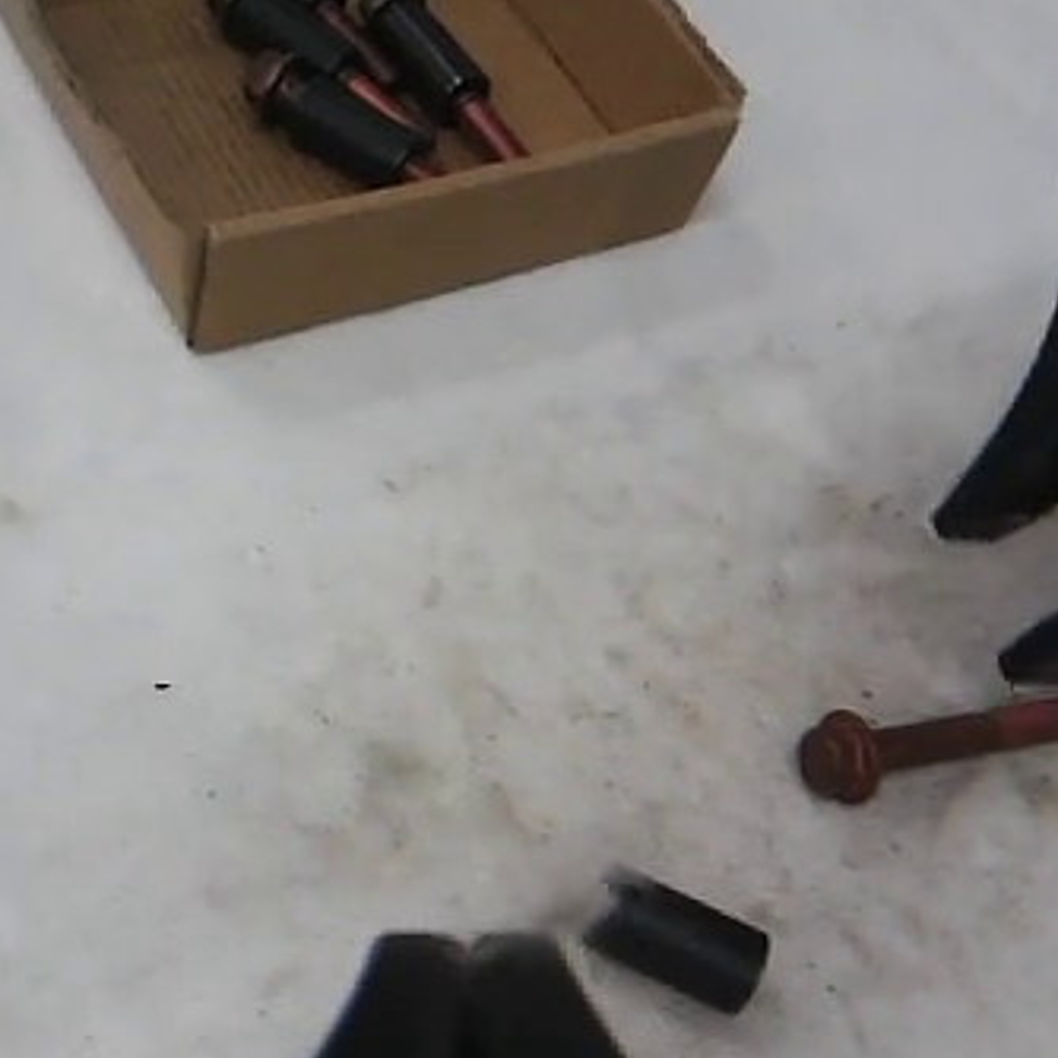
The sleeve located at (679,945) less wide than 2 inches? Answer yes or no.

yes

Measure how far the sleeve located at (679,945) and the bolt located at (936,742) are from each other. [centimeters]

8.4

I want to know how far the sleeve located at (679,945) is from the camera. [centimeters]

30.3

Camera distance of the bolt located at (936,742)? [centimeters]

34.5

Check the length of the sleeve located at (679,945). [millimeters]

32

